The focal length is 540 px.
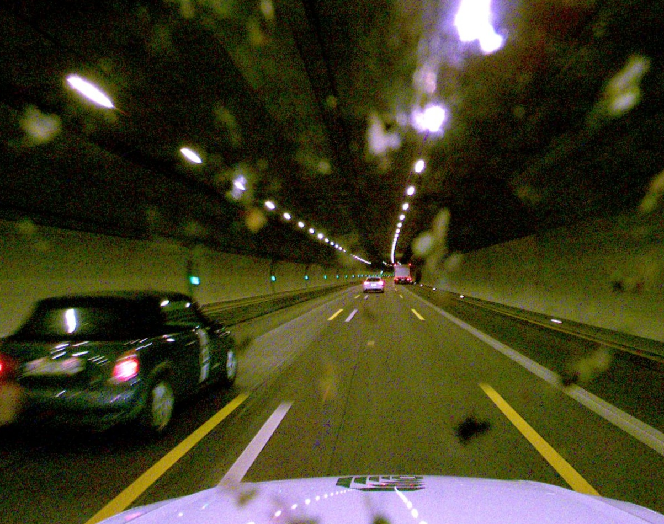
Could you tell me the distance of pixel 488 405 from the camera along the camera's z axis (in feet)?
20.2

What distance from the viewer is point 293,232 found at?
134 ft

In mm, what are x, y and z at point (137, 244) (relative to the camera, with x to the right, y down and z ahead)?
(-7521, -669, 21627)

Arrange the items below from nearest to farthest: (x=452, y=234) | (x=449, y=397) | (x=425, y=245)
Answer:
(x=449, y=397)
(x=452, y=234)
(x=425, y=245)

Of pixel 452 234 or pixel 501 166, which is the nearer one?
pixel 501 166

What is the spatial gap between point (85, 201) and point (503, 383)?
1443 centimetres

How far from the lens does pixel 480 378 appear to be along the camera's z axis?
7.67 metres

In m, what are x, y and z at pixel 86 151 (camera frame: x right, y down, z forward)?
(-6.28, -2.83, 14.50)

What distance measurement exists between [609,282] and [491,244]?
14.5 meters

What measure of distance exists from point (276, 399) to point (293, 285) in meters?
51.2

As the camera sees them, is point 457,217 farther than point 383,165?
Yes

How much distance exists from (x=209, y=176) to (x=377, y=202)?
10.7 m

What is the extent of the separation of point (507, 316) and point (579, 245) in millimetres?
3875

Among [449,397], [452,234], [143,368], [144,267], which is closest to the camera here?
[143,368]

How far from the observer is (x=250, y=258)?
39808 mm

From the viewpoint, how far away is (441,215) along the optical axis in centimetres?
3217

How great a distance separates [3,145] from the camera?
12913 millimetres

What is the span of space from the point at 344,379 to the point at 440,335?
604 centimetres

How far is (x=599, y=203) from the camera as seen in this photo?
1373 centimetres

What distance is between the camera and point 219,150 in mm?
15532

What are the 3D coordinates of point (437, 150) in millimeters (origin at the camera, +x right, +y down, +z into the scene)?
(3031, -3107, 14955)

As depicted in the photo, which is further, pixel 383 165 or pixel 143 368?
pixel 383 165

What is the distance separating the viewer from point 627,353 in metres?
9.48
